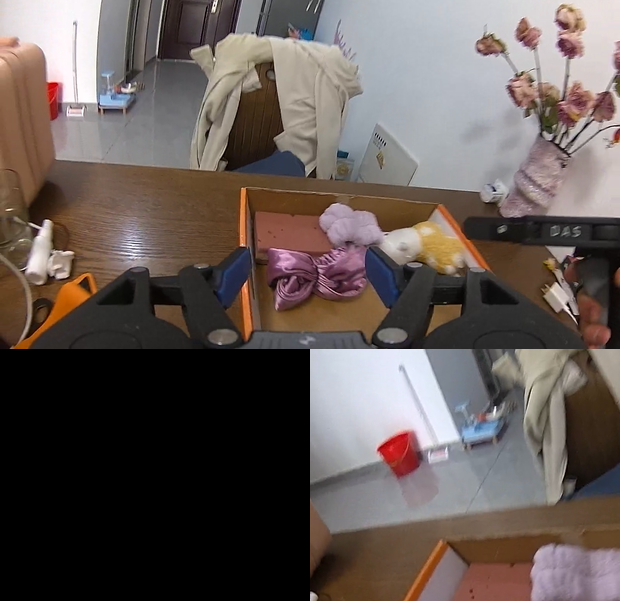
Which is the more distant of the pink sponge block located at x=492, y=587 and the folded lilac towel located at x=584, y=582?
A. the folded lilac towel B. the pink sponge block
B.
the camera and the surface at x=533, y=588 more than 20cm apart?
A. No B. Yes
B.
Is the separation between the surface at x=365, y=379 and the camera under 170cm?
A. No B. Yes
A.
